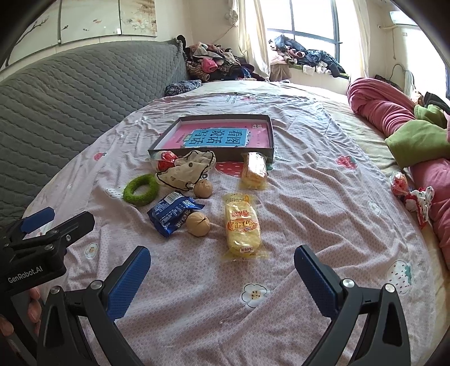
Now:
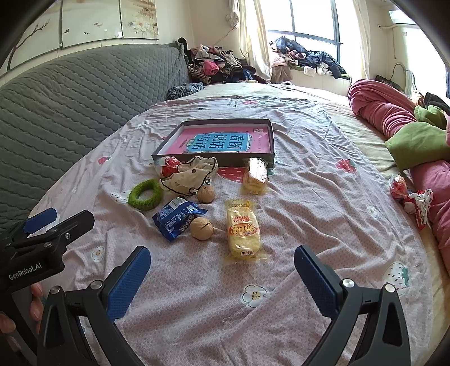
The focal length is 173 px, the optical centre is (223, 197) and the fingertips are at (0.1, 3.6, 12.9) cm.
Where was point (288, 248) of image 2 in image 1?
[289, 245]
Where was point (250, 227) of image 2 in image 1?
[249, 223]
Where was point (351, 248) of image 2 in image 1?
[354, 245]
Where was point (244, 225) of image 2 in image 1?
[243, 221]
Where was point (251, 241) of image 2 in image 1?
[251, 237]
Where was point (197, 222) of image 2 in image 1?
[194, 217]
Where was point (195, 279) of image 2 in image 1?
[192, 277]
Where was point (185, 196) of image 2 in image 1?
[181, 190]
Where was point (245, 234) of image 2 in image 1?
[244, 230]
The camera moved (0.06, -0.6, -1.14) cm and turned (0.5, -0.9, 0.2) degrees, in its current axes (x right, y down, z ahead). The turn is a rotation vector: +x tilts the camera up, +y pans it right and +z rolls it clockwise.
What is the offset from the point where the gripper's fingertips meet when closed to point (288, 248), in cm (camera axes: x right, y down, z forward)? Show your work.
In image 1: (289, 245)
Lens distortion: small
Without the rotation = (289, 245) rotated by (-0.5, 0.9, -0.2) degrees = (292, 247)
Shift in x = 292 - 288 = 4 px, too small to triangulate
Depth ≈ 21.8 cm
Right of the camera ≈ 8.9 cm
Down from the camera ≈ 7.1 cm
From the fingertips = (right, down, depth) - fingertips = (8.9, 7.1, 21.8) - (0.1, 3.6, 12.9) = (8.8, 3.5, 8.9) cm
Between the fingers? no
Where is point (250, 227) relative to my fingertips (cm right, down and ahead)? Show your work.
In image 1: (249, 223)
Lens distortion: small
Without the rotation = (249, 223) rotated by (-0.5, 0.9, -0.2) degrees = (252, 225)
Shift in x = 252 - 250 = 2 px, too small to triangulate
Depth ≈ 21.8 cm
Right of the camera = (x - centre x) * depth / focal length = (250 - 223) * 21.8 / 173 = 3.4 cm
Down from the camera = (y - centre y) * depth / focal length = (227 - 197) * 21.8 / 173 = 3.8 cm
From the fingertips = (right, down, depth) - fingertips = (3.4, 3.8, 21.8) - (0.1, 3.6, 12.9) = (3.3, 0.2, 8.9) cm
Between the fingers? no
